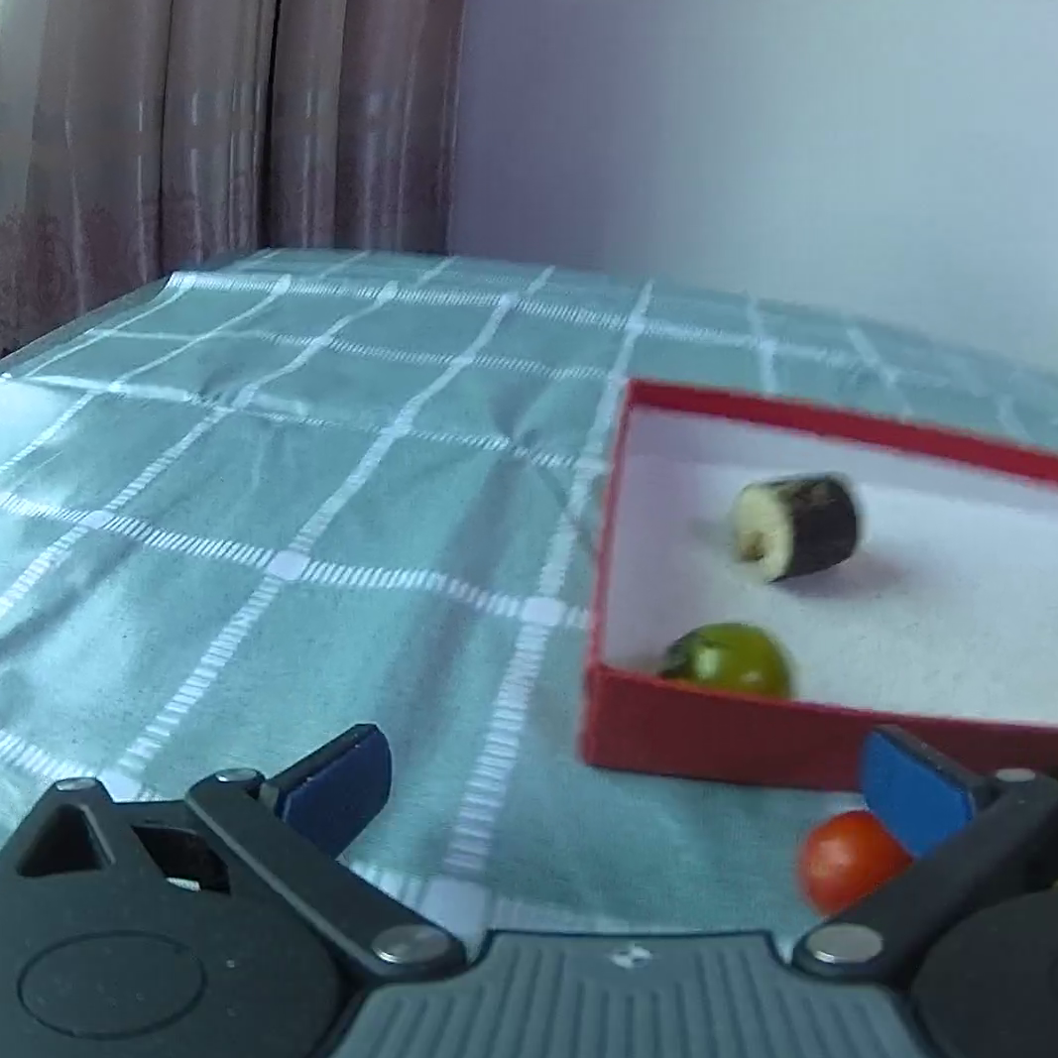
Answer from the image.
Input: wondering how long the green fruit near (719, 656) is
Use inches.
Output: Estimated 1.2 in.
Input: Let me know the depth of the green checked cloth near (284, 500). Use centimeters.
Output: It's roughly 26.1 cm from the lens.
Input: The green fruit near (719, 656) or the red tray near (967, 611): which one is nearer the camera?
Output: The closer one is the green fruit.
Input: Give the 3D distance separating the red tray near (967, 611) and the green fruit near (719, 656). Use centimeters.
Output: My estimate is 13.5 cm.
